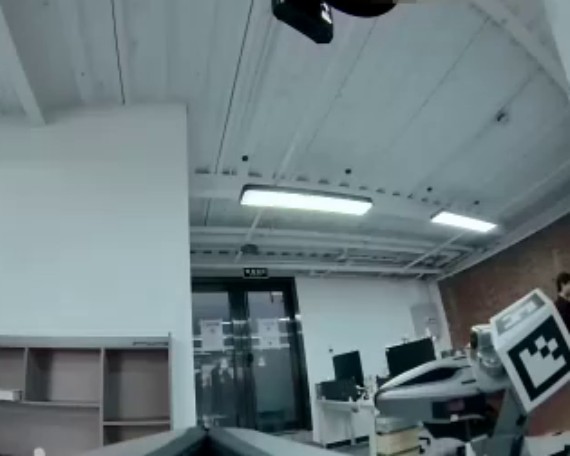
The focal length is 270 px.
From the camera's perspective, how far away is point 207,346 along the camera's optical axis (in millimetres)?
3477

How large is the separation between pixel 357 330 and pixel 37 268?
14.307 ft

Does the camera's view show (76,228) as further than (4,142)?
No

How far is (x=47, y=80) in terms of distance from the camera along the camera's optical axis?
51.48 inches

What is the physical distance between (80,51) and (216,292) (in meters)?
3.436

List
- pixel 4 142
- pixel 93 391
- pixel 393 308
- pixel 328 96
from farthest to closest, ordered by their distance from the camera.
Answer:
pixel 393 308 > pixel 328 96 > pixel 4 142 > pixel 93 391

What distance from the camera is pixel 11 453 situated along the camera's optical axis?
1.493 ft

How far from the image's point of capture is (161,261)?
1164 mm

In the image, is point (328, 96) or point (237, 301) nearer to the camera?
point (328, 96)

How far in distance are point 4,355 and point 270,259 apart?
365.9 centimetres

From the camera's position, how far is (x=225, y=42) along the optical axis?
1.569 meters

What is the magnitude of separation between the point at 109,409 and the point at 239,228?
254.4cm

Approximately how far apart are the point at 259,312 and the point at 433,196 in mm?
2861

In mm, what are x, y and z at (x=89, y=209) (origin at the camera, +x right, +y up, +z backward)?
(-975, 140, -1169)

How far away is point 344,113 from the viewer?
2237 mm

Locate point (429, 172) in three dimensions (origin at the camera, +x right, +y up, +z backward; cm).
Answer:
(160.1, 63.7, -307.0)

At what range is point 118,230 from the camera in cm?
116.4

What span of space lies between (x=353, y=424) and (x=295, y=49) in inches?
165.79

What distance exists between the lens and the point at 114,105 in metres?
1.640

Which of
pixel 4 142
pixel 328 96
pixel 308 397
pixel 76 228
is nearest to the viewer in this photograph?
pixel 76 228

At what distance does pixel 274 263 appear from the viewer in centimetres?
405.0

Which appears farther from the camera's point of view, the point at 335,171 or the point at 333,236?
the point at 333,236

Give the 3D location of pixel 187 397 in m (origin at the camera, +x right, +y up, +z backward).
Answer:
(-0.362, -0.672, -0.893)
